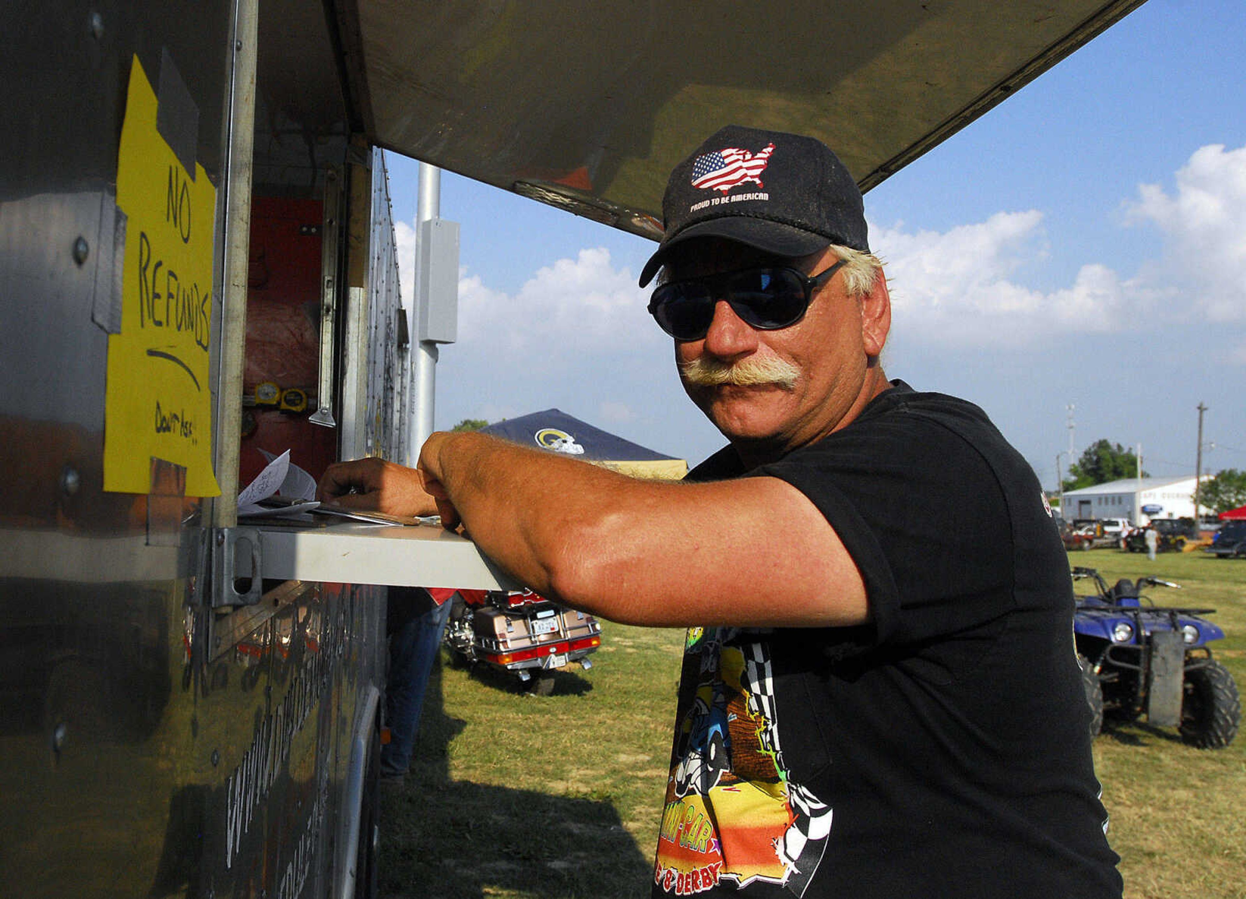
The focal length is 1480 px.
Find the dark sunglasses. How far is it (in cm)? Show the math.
Location: (741, 294)
Endpoints: (649, 312), (841, 264)
Size in the image = √((841 - 649)² + (312 - 264)²) = 198 px
Physical size ≈ 21.8 cm
Distance from the camera = focal length · physical size / size in the image = 1480 · 21.8 / 198 = 162.9 cm
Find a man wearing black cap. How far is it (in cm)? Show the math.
Location: (814, 575)
Endpoints: (670, 182), (970, 893)
Size in the image = √((970 - 670)² + (893 - 182)²) = 772 px
Physical size ≈ 76.6 cm
Distance from the camera = focal length · physical size / size in the image = 1480 · 76.6 / 772 = 146.8 cm
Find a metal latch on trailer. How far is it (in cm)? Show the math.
Location: (234, 565)
Endpoints: (233, 528), (236, 605)
Size in the image = √((236 - 233)² + (605 - 528)²) = 77 px
Physical size ≈ 6.7 cm
Distance from the camera = focal length · physical size / size in the image = 1480 · 6.7 / 77 = 128.8 cm
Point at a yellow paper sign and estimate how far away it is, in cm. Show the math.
Location: (160, 312)
Endpoints: (137, 57), (148, 491)
Size in the image = √((148 - 137)² + (491 - 57)²) = 434 px
Physical size ≈ 33.2 cm
Distance from the camera = focal length · physical size / size in the image = 1480 · 33.2 / 434 = 113.2 cm
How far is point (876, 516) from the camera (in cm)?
137.2
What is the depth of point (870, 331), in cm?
171.0
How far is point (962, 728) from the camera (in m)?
1.449
